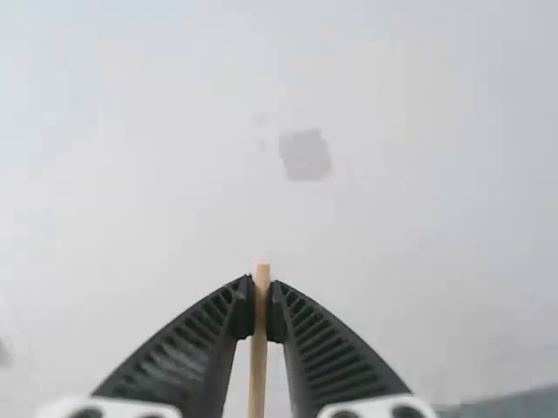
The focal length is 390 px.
Operator: Along the viewing direction, how far away is the point at (125,268)?
[A] 14 cm
[B] 21 cm
[C] 31 cm
[D] 47 cm
Robot: [D] 47 cm
Operator: what is distance of the point at (214,57) to the camera
[A] 96 cm
[B] 140 cm
[C] 46 cm
[D] 66 cm
Robot: [C] 46 cm
Operator: In three-dimensional space, how far apart are the point at (126,293) and the point at (362,129)?
[A] 34 cm
[B] 16 cm
[C] 7 cm
[D] 74 cm
Robot: [A] 34 cm
Operator: Answer this for the image: the point at (473,57) closer to the camera than the point at (126,293)?
[A] No
[B] Yes
Robot: [B] Yes
Operator: What's the depth of the point at (362,129) in this frame?
[A] 31 cm
[B] 21 cm
[C] 45 cm
[D] 66 cm
Robot: [C] 45 cm
Operator: Estimate depth: the point at (398,138).
[A] 24 cm
[B] 13 cm
[C] 45 cm
[D] 83 cm
Robot: [C] 45 cm
